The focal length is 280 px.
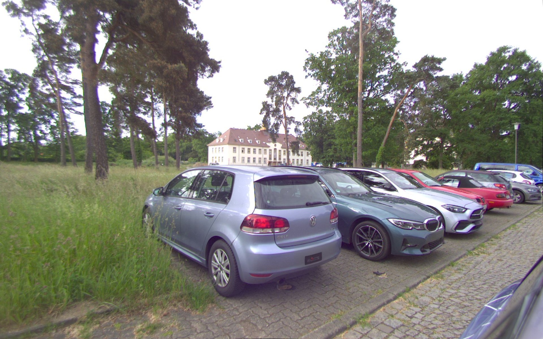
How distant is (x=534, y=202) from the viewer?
1273 cm

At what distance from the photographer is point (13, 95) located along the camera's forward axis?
74.5 metres

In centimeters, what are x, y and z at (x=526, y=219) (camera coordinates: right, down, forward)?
(805, 159, 874)

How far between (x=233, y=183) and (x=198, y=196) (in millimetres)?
759

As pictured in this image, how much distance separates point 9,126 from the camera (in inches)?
2886

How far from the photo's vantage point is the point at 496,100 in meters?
55.8

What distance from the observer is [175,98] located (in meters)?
8.99

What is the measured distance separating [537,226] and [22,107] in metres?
103

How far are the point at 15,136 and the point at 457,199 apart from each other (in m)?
106

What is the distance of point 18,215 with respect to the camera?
3256 mm

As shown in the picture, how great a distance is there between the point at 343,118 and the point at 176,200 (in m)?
49.5

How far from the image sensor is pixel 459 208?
6.22m

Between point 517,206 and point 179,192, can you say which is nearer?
point 179,192

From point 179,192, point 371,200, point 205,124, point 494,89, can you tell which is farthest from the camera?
point 494,89

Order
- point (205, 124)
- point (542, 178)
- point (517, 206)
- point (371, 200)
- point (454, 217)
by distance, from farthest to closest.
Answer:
point (205, 124) > point (542, 178) > point (517, 206) > point (454, 217) > point (371, 200)

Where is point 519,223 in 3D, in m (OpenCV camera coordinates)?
(7.16, 1.57, 8.00)

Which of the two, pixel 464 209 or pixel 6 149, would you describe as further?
pixel 6 149

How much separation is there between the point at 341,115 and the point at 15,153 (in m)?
85.7

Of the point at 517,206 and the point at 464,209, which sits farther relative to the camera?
the point at 517,206

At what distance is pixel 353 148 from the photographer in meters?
52.4

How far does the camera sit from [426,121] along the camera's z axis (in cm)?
4733

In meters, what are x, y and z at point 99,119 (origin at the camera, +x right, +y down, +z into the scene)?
(-6.61, -1.79, 11.02)

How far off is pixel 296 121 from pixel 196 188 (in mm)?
58970
